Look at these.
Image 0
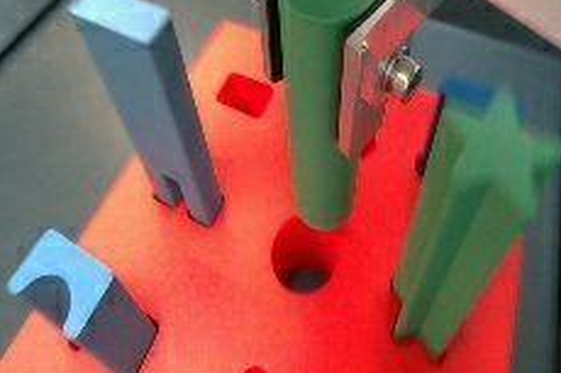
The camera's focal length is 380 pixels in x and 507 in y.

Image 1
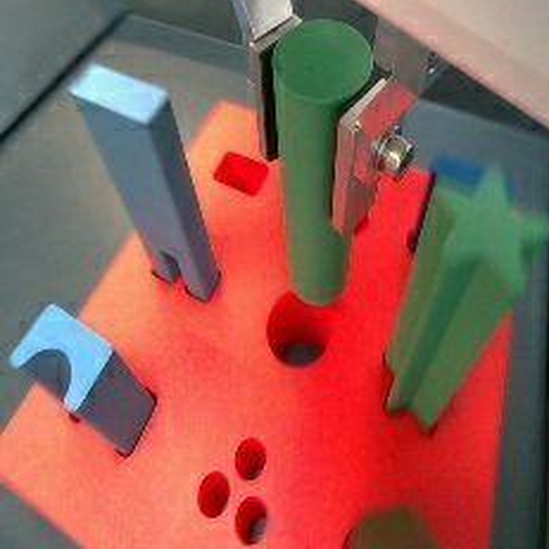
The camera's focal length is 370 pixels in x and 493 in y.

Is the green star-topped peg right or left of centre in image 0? right
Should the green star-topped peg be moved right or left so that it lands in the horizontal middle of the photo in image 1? left
